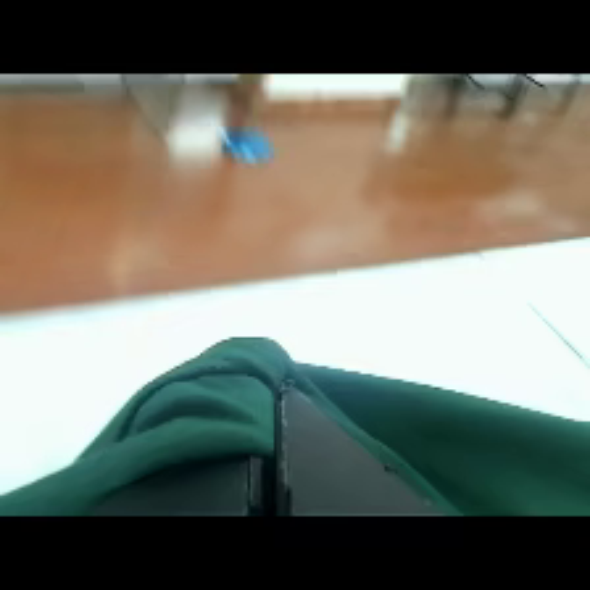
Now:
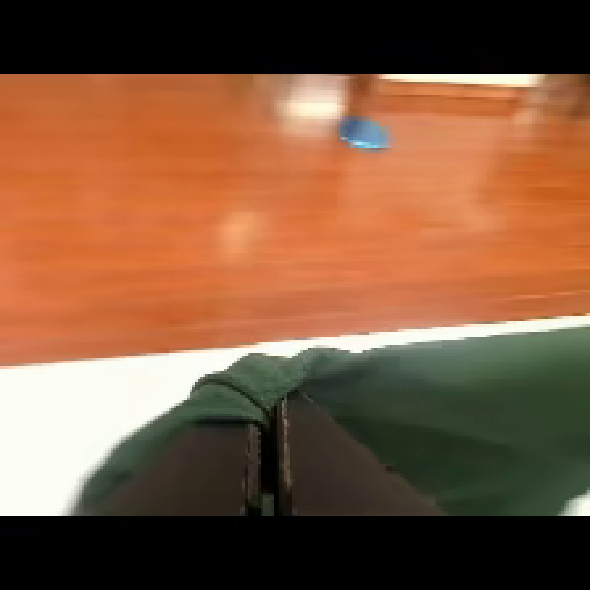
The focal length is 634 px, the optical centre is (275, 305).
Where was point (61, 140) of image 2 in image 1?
out of view
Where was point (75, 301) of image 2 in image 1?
out of view
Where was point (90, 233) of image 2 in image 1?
out of view
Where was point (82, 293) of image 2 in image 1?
out of view
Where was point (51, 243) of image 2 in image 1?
out of view
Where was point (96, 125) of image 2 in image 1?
out of view
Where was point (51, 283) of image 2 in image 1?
out of view
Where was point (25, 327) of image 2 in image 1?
out of view
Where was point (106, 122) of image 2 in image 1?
out of view
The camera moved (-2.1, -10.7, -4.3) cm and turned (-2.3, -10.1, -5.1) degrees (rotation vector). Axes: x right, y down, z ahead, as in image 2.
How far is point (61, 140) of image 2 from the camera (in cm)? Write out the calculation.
In image 1: out of view, so can't triangulate
Estimated depth ≈ 108.7 cm
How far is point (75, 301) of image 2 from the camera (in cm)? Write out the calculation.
In image 1: out of view, so can't triangulate
Estimated depth ≈ 86.6 cm
